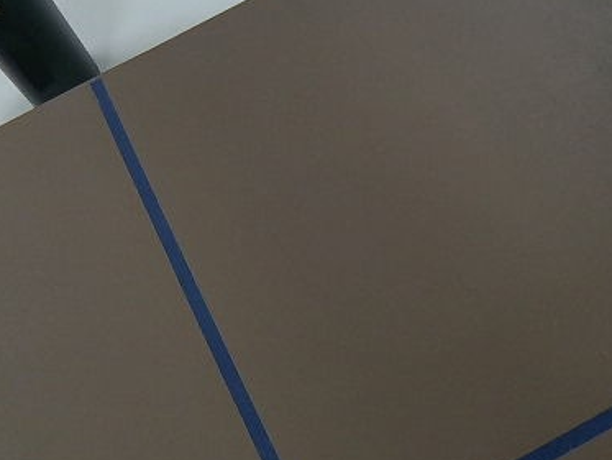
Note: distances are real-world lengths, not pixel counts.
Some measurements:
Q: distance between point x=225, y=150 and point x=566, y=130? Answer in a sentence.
My estimate is 9 inches.
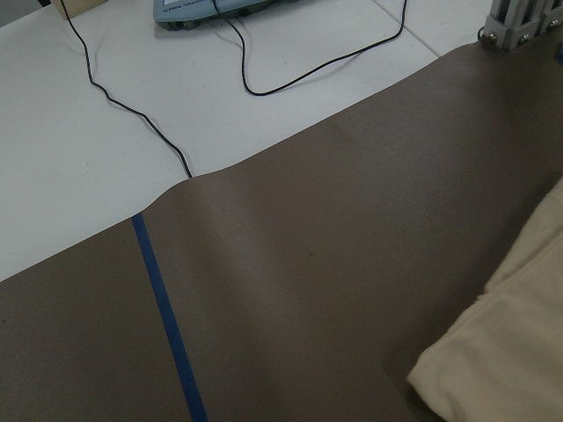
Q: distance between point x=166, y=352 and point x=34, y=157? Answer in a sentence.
My estimate is 18 inches.
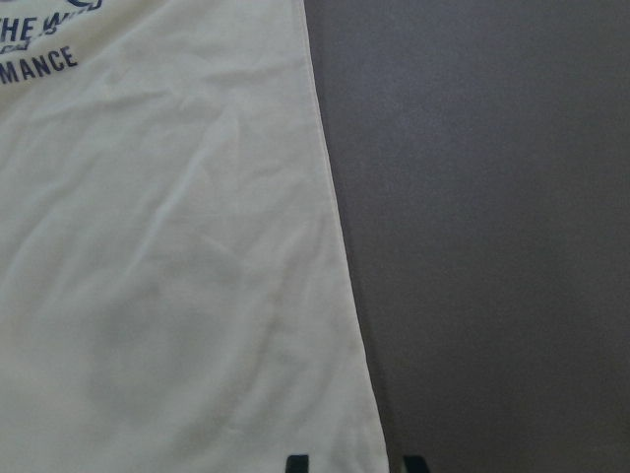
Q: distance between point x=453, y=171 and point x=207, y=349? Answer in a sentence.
My estimate is 5 inches.
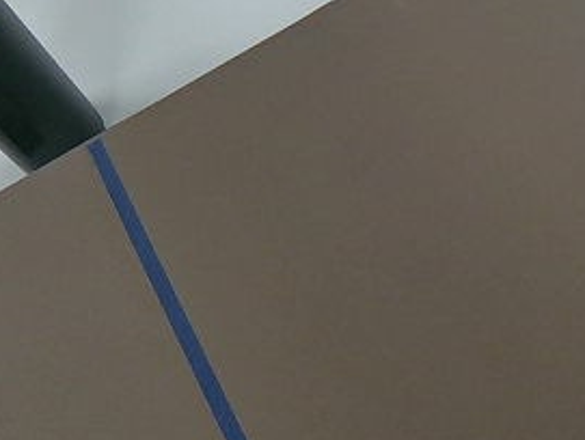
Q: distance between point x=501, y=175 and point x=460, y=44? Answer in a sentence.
My estimate is 4 inches.
